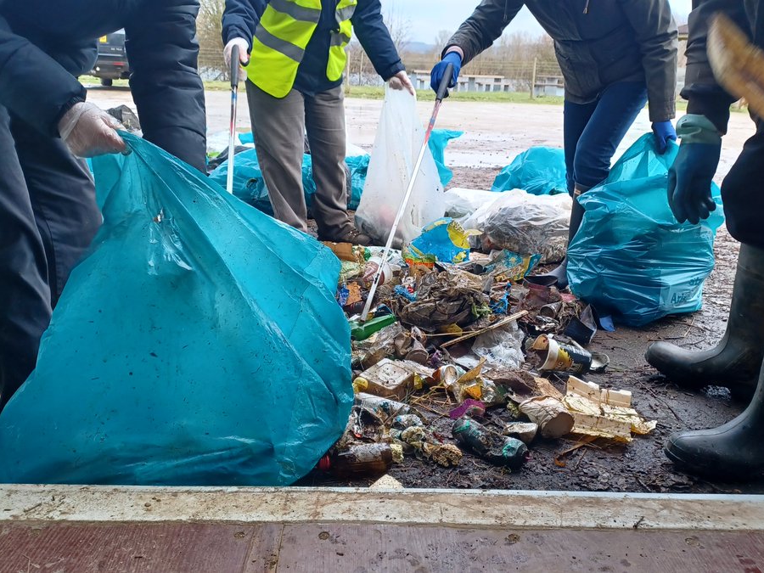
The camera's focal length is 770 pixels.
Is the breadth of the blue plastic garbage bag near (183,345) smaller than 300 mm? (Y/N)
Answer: N
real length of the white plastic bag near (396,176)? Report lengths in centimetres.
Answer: roughly 55.3 cm
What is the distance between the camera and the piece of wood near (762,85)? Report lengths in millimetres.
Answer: roughly 1222 mm
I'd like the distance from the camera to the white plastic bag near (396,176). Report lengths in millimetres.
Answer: roughly 2886 mm
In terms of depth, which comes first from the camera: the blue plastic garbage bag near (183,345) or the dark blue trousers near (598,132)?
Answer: the blue plastic garbage bag
